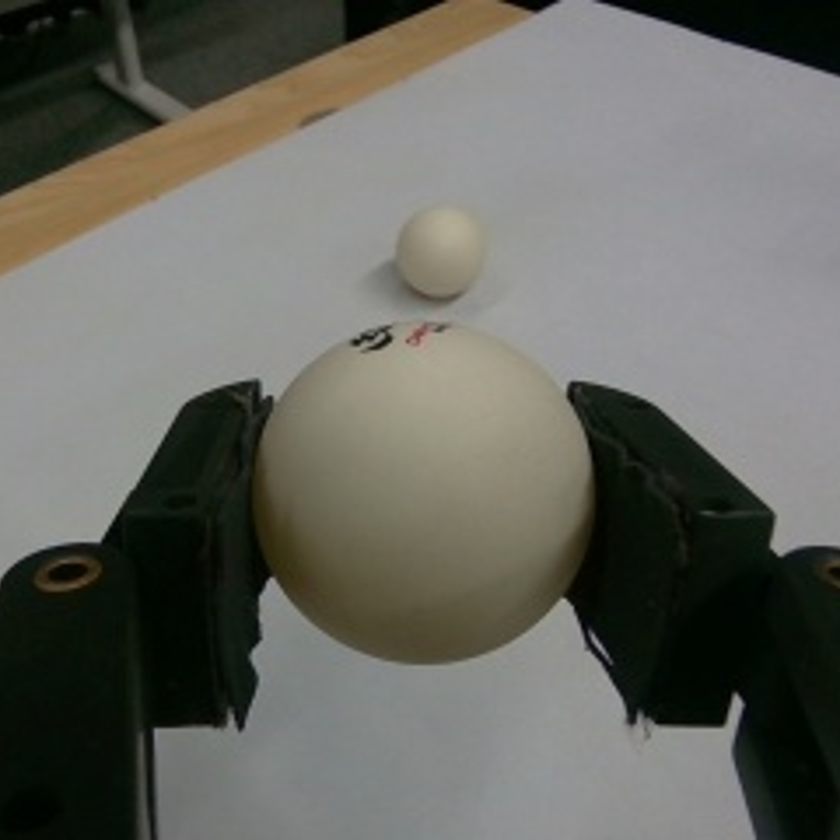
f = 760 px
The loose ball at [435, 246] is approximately 3.8 centimetres in width.
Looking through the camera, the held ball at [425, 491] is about 6.9 centimetres away.
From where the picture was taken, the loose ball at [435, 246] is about 32.9 centimetres away.
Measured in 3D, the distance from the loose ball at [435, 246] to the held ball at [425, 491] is 27.5 centimetres.
